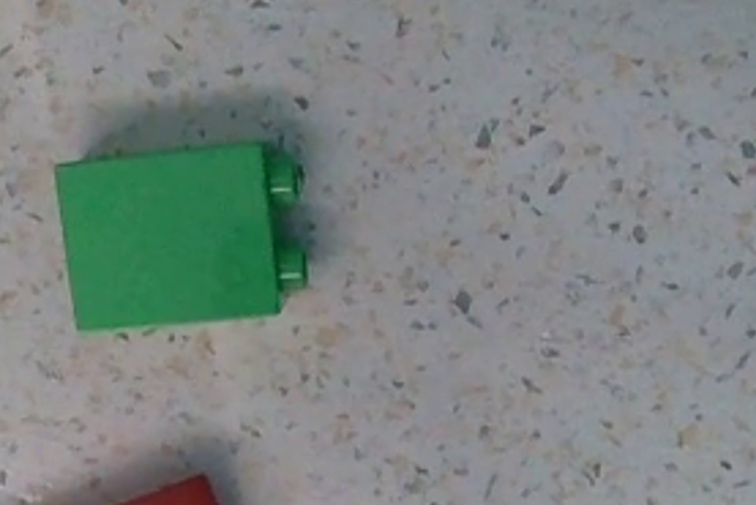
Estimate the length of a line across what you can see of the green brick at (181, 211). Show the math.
True size ≈ 3.2 cm
Edge pixels: (175, 147), (193, 324)
Size in pixels = √((193 − 175)² + (324 − 147)²) = 178 px
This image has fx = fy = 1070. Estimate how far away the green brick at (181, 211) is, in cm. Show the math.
Depth = focal length × true size / size in pixels = 1070 × 3.2 / 178 = 19.2 cm
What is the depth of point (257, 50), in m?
0.201
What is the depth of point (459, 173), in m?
0.201
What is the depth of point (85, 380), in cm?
21.5
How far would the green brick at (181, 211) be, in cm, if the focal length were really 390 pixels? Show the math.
Depth = focal length × true size / size in pixels = 390 × 3.2 / 178 = 7.0 cm
